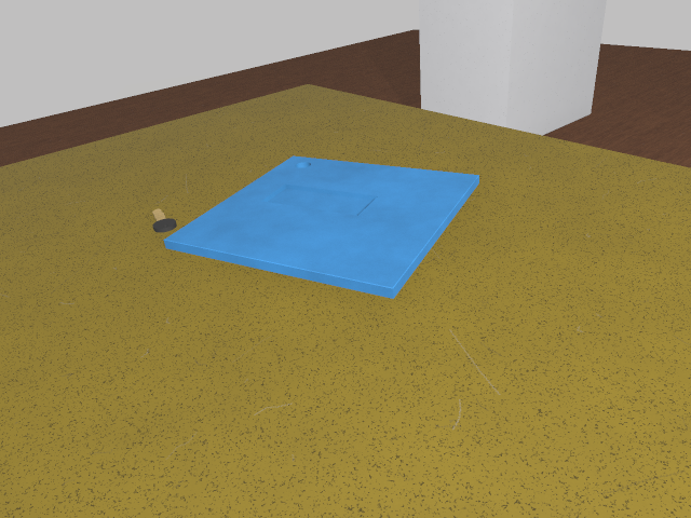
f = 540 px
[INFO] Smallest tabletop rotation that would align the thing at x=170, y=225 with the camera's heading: 33°
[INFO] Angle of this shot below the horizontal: 31°
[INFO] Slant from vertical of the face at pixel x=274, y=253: 90°
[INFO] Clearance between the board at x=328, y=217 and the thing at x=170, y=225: 1.9 centimeters
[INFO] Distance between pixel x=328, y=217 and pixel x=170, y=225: 13.9 centimeters
